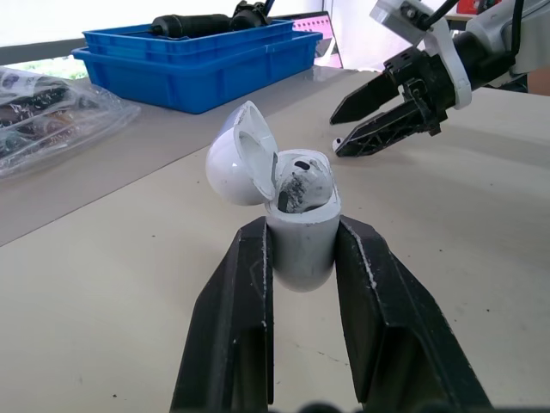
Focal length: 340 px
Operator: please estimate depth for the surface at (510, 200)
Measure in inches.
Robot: About 9.9 inches.
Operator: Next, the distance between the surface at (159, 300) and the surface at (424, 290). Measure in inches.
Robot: About 5.6 inches.
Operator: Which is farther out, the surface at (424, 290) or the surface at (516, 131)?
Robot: The surface at (516, 131).
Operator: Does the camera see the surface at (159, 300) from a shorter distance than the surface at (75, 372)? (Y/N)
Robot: N.
